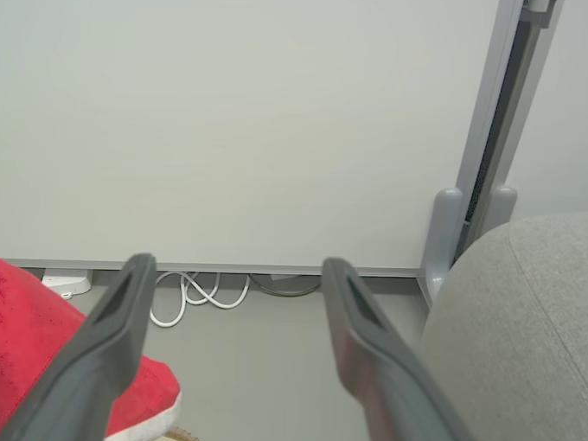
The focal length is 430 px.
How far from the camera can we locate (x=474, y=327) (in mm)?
380

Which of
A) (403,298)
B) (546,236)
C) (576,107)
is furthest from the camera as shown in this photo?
(403,298)

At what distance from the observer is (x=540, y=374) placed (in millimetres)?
296

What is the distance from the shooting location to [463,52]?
1.916 ft

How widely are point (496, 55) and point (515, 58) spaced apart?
2.9 centimetres

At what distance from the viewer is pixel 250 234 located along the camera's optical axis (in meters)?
0.738

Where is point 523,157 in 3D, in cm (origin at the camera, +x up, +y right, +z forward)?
(9.2, 33.7, 67.0)

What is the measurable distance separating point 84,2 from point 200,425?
60.5cm

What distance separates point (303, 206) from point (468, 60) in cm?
30.5

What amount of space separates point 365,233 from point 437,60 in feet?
0.928

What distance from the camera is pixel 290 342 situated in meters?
0.723

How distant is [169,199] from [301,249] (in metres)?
0.244

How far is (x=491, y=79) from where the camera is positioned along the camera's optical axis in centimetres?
60.3

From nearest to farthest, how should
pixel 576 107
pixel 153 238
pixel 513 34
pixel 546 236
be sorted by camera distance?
1. pixel 546 236
2. pixel 513 34
3. pixel 576 107
4. pixel 153 238

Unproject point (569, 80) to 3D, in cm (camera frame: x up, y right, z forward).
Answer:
(18.5, 36.5, 60.8)

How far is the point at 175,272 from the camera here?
864 millimetres

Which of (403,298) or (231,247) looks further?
(403,298)

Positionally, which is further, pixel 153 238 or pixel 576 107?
pixel 153 238

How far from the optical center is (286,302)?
811 millimetres

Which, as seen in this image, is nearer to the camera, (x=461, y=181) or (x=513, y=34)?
(x=513, y=34)

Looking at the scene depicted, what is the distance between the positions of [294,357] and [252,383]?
8.7 cm

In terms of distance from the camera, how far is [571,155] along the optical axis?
665 millimetres

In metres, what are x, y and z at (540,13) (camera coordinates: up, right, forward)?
(0.256, 0.303, 0.565)
